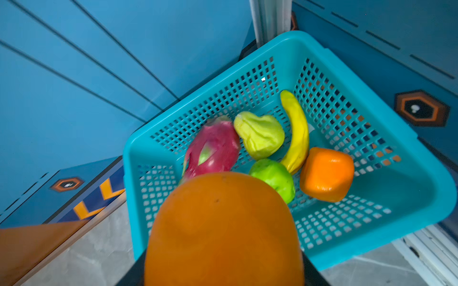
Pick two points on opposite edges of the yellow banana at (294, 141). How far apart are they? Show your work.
True size ~ 12.9 cm
Opposite edges: (294, 96), (295, 173)
Size in pixels = sqrt((295 - 294)**2 + (173 - 96)**2) = 77 px
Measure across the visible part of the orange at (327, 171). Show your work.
True size ~ 6.5 cm
Opposite edges: (320, 200), (333, 150)
Size in pixels = sqrt((333 - 320)**2 + (200 - 150)**2) = 52 px
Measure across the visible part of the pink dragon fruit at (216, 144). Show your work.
True size ~ 9.5 cm
Opposite edges: (185, 153), (239, 139)
Size in pixels = sqrt((239 - 185)**2 + (153 - 139)**2) = 56 px
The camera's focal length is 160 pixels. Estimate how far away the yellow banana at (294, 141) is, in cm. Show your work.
Depth = focal length * true size / size in pixels = 160 * 12.9 / 77 = 26.8 cm
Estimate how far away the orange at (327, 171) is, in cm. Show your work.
Depth = focal length * true size / size in pixels = 160 * 6.5 / 52 = 20.0 cm
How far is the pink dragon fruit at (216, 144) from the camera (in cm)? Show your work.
Depth = focal length * true size / size in pixels = 160 * 9.5 / 56 = 27.1 cm
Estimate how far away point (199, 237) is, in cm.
6.0
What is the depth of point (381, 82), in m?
0.184
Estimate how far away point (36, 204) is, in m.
0.301
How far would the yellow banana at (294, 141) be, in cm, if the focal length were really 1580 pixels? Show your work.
Depth = focal length * true size / size in pixels = 1580 * 12.9 / 77 = 264.7 cm
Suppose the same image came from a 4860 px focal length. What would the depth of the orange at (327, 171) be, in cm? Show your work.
Depth = focal length * true size / size in pixels = 4860 * 6.5 / 52 = 607.5 cm
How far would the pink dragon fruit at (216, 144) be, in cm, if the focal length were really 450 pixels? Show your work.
Depth = focal length * true size / size in pixels = 450 * 9.5 / 56 = 76.3 cm
